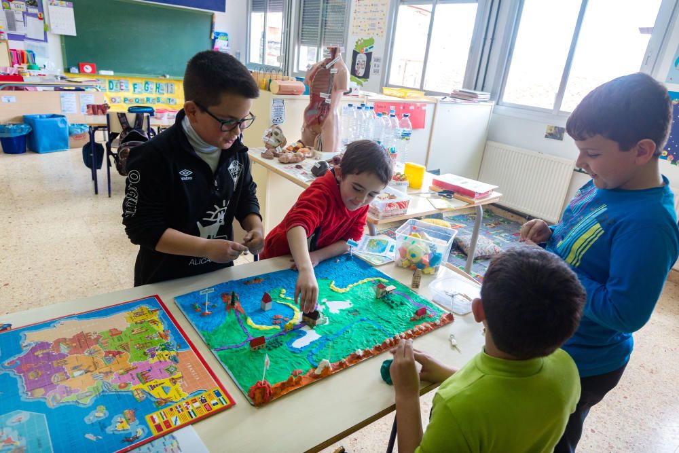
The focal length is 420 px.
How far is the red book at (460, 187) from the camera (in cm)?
245.9
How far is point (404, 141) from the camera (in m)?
3.312
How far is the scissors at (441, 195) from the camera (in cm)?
238.9
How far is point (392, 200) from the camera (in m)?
1.988
